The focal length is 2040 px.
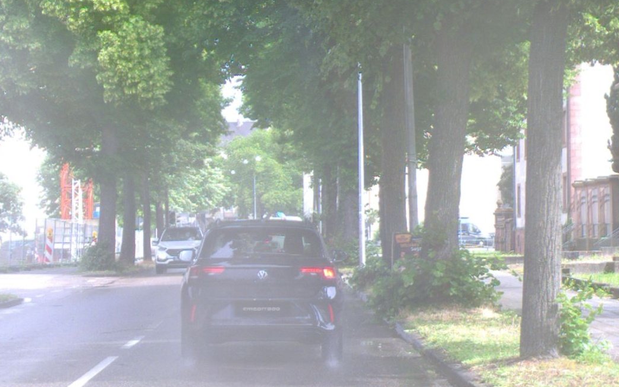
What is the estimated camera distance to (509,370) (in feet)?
60.1

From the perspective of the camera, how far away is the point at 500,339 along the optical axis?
2256 cm

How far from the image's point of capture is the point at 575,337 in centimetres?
1915

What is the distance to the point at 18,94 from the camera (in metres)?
69.2

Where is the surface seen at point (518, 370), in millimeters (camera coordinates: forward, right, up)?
(18190, 1874, -1572)

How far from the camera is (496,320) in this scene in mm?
26647

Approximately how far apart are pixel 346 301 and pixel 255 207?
1374 millimetres

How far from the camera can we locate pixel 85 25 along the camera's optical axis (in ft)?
233

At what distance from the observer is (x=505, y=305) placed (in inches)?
1142

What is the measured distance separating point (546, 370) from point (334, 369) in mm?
3501

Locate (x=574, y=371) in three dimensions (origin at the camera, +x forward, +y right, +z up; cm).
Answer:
(1793, 233, -156)

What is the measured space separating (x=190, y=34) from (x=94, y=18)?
15187 mm

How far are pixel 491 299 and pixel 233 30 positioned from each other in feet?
152

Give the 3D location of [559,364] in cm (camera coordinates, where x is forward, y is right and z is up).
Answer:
(1844, 227, -154)

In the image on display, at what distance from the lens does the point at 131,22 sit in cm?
6463

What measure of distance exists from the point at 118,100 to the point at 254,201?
48.9 meters

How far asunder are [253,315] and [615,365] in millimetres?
4246

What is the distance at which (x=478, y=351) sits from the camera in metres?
20.6
